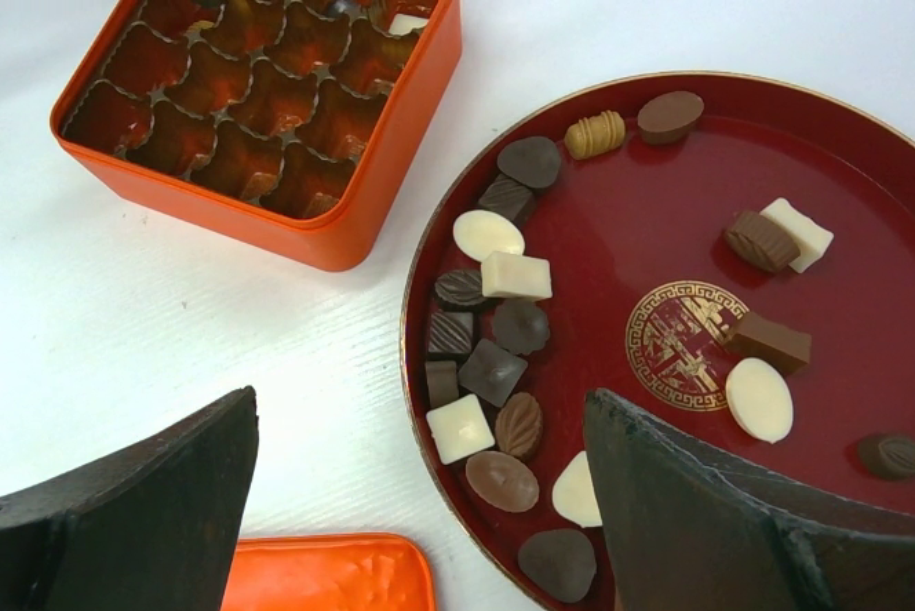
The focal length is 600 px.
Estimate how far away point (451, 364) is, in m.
0.299
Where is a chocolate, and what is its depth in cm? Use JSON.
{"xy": [502, 482], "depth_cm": 28.2}
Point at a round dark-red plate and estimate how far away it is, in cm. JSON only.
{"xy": [903, 313], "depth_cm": 30.3}
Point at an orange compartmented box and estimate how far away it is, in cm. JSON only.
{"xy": [245, 106], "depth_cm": 33.9}
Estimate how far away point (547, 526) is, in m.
0.285
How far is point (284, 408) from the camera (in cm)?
32.5
